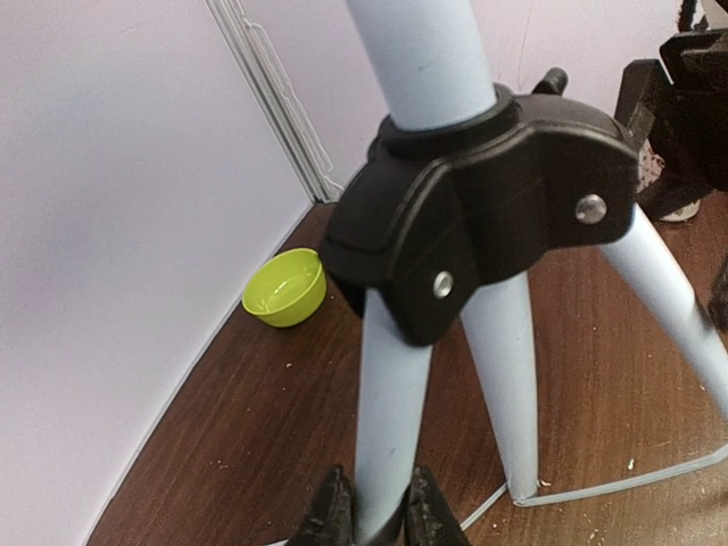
Give the 3D distance separating the black hub at <489, 193> and the spot at <499, 18>. Give it in millimetres. 498
Check which of the spot at <104, 280> and the black hub at <489, 193> is farther from the camera. spot at <104, 280>
Is the spot at <466, 520> nearer to the camera than the spot at <499, 18>, or the other way round? spot at <466, 520>
If you stretched a string from the spot at <427, 479> straight to the spot at <546, 350>, how long would it be, in millimetres? 282
Estimate how far from the lens the spot at <546, 350> is. Give it in millimetres. 324
Checking: how far is the spot at <104, 280> from the spot at <91, 19>, in millimetres? 358
